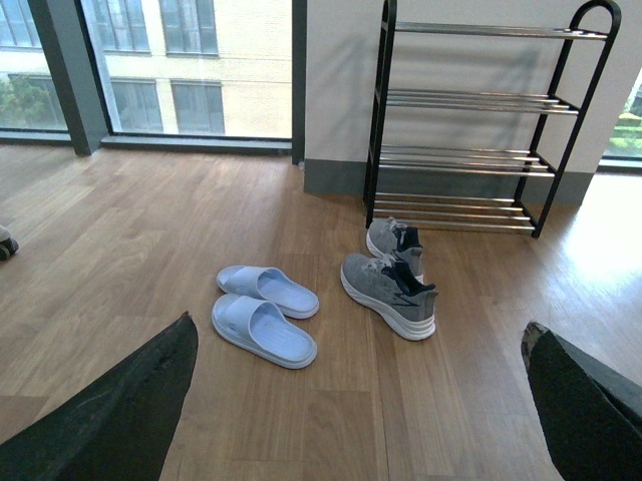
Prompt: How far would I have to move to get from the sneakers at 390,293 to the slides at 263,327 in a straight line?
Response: 26.8 cm

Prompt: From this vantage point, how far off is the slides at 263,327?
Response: 78.8 cm

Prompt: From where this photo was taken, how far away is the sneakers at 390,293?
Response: 82.6 cm

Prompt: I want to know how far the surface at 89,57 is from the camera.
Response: 170.0 cm

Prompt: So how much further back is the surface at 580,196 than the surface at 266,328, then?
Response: 59.5 cm

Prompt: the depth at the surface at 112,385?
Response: 7.3 cm

